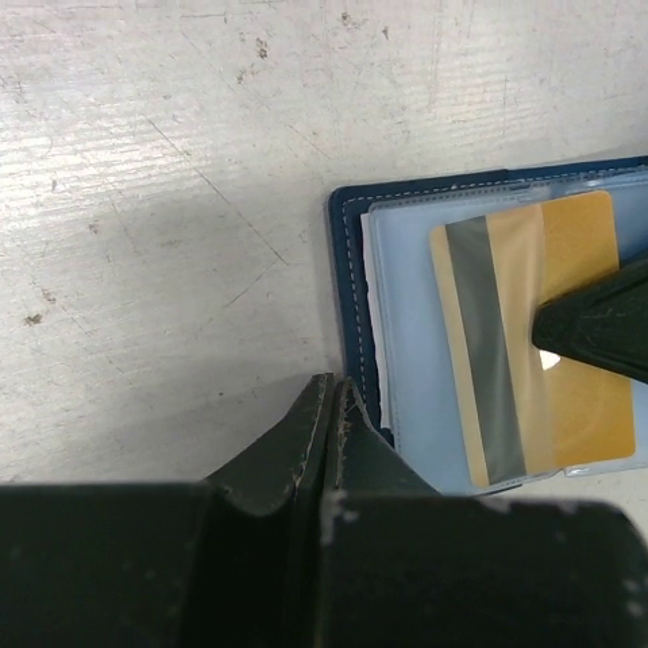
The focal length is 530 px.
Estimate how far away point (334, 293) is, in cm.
14.8
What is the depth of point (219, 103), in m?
0.13
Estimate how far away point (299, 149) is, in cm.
13.8
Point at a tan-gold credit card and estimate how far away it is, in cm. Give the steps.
Pixel: (539, 412)
Endpoints: (518, 208), (563, 466)
Apparent span = sqrt((563 - 518)^2 + (466 - 208)^2) = 262 px
Physical span: about 8.1 cm
Depth = focal length * physical span / apparent span = 530 * 8.1 / 262 = 16.4 cm
